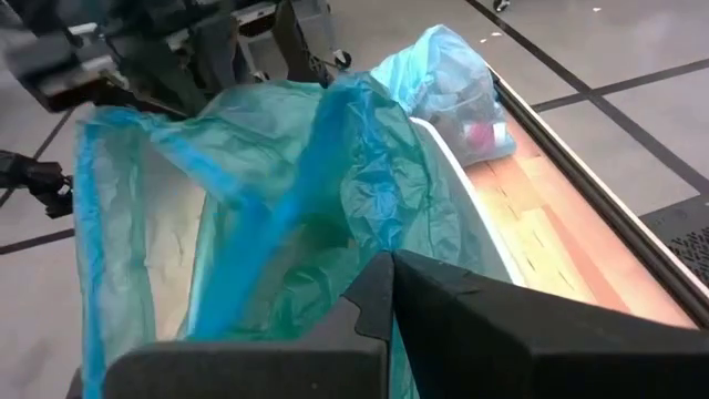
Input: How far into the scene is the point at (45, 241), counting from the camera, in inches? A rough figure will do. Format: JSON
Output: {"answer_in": 76}
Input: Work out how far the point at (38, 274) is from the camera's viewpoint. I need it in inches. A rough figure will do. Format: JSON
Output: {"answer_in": 70}
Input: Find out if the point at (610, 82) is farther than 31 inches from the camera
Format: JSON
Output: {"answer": true}
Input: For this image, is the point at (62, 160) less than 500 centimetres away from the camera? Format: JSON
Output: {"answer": true}
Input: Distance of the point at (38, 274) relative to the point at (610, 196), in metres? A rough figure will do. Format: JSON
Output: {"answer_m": 2.36}
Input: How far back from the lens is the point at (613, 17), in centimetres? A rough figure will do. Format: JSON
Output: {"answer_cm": 233}
